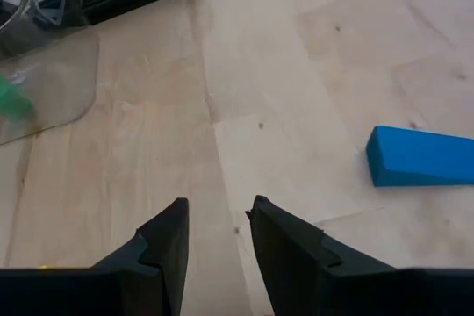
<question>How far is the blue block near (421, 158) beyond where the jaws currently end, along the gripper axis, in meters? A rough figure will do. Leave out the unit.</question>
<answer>0.06</answer>
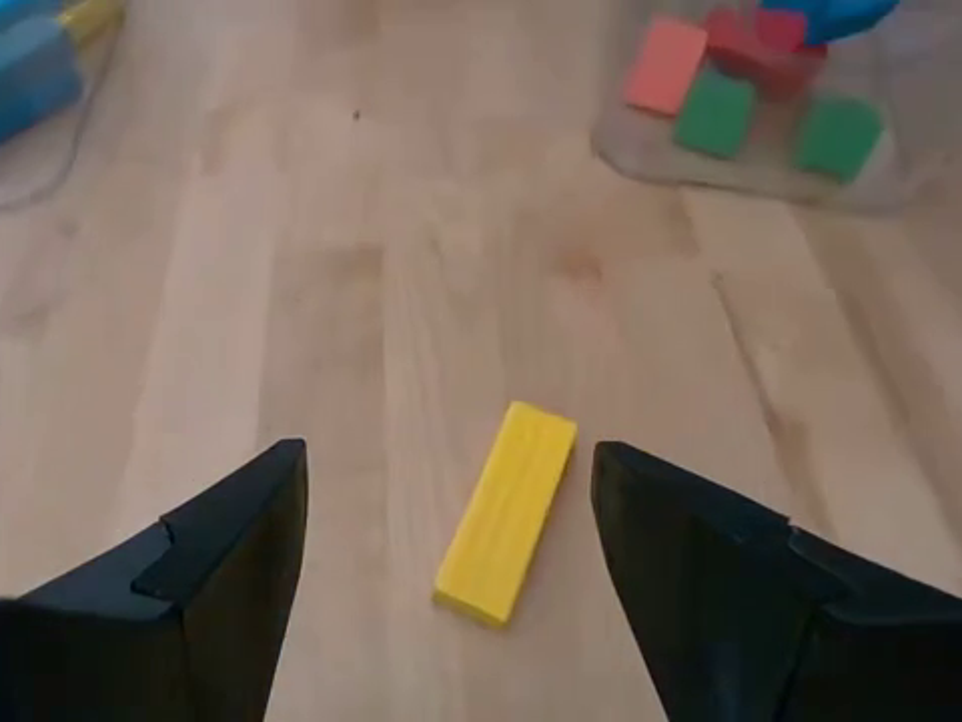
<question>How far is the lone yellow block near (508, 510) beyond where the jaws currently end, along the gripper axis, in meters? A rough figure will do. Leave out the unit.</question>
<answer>0.08</answer>
